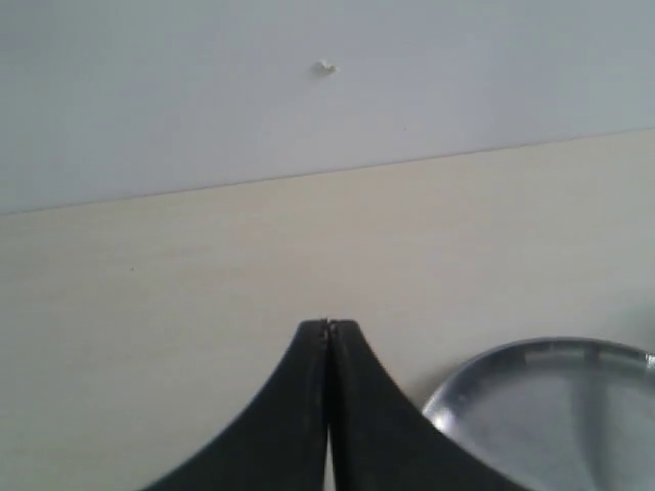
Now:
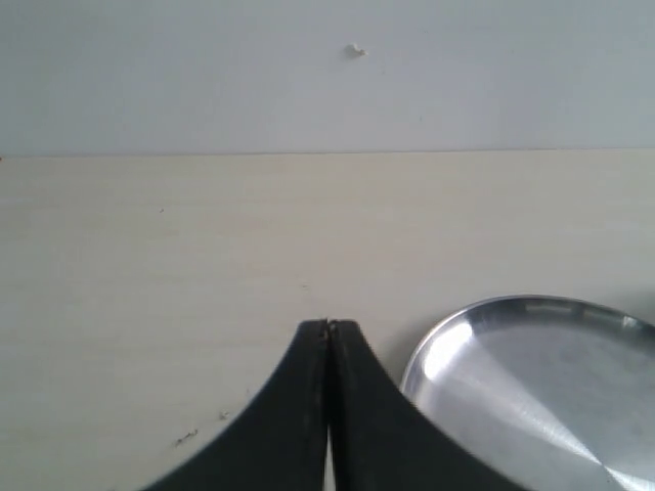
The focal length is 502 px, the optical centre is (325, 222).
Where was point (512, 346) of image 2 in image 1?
[521, 405]
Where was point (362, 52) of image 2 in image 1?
[333, 69]
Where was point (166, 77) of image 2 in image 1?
[121, 118]
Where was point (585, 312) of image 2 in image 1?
[600, 354]
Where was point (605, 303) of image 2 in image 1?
[621, 335]
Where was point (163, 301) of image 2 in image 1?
[137, 386]
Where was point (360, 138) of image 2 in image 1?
[342, 155]
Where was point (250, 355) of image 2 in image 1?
hidden
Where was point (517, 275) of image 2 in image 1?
[522, 310]
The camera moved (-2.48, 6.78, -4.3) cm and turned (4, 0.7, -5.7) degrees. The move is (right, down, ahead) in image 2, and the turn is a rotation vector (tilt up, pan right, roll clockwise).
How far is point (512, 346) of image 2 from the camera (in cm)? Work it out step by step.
Same point in image 1: (521, 405)
Lens distortion: small
With the camera's turn undone = (521, 405) rotated by (-4, -0.7, 5.7) degrees = (498, 464)
Parallax in y = 464 − 346 = 118 px
Pixels from centre = 464 − 222 = 242 px
Depth = (focal length × move down − pixels from centre × move ahead) / parallax = (502 × 6.78 − 242 × (-4.3)) / 118 = (3403.56 − (-1040.6)) / 118 = 4444.16 / 118 = 37.7 cm
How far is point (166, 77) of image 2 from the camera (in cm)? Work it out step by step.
Same point in image 1: (121, 118)
Lens distortion: small
With the camera's turn undone = (121, 118) rotated by (-4, -0.7, 5.7) degrees = (126, 134)
Parallax in y = 134 − 77 = 57 px
Pixels from centre = 134 − 222 = -88 px
Depth = (focal length × move down − pixels from centre × move ahead) / parallax = (502 × 6.78 − (-88) × (-4.3)) / 57 = (3403.56 − 378.4) / 57 = 3025.16 / 57 = 53.1 cm
